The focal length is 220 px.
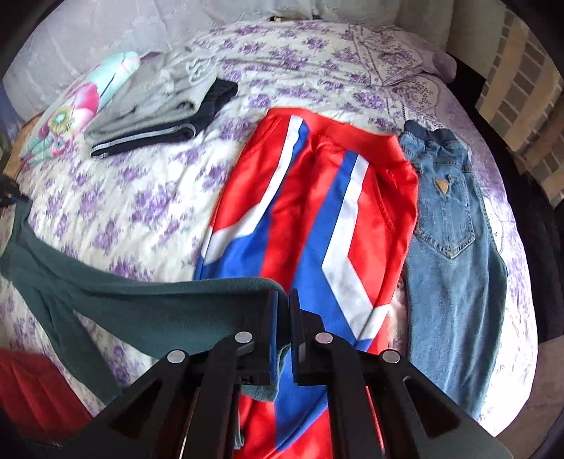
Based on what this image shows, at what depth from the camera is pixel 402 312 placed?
0.588 feet

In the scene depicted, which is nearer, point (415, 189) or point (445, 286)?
point (445, 286)

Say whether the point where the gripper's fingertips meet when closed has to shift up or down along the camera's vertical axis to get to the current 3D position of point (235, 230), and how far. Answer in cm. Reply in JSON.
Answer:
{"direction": "up", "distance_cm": 4.5}

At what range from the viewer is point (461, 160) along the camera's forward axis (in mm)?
229

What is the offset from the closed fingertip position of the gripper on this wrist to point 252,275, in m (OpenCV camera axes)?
(-0.030, -0.003, 0.071)

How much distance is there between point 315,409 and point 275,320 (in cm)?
11.9

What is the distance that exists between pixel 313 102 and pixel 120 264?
1.299 feet

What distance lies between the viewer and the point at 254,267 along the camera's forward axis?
8.01 inches

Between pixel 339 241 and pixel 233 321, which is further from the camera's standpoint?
pixel 339 241

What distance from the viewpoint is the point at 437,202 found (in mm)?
211

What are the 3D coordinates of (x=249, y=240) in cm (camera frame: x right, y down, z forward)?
(-3.3, 0.1, 21.2)

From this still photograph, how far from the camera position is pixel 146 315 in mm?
147

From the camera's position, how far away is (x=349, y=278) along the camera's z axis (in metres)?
0.184

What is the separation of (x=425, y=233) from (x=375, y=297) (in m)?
0.098

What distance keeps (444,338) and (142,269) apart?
0.323m

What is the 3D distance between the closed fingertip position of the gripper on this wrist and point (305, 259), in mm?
70

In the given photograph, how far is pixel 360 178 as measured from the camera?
0.239 metres

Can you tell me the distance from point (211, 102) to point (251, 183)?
181mm

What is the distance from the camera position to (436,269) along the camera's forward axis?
18.7 cm

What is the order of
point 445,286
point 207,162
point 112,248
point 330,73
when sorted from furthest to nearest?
point 330,73 > point 207,162 > point 112,248 > point 445,286

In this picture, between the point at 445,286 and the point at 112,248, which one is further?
the point at 112,248

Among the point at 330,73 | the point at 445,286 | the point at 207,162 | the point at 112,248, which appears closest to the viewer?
the point at 445,286

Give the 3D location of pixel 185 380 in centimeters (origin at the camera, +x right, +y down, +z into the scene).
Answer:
(-3.2, 4.6, 5.4)

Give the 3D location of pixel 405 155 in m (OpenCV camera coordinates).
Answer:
(0.164, -0.113, 0.242)

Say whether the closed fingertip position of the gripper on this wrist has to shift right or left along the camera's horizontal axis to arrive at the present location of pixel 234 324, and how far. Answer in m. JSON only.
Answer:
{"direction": "left", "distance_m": 0.035}

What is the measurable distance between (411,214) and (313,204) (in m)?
0.110

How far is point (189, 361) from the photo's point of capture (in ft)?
0.204
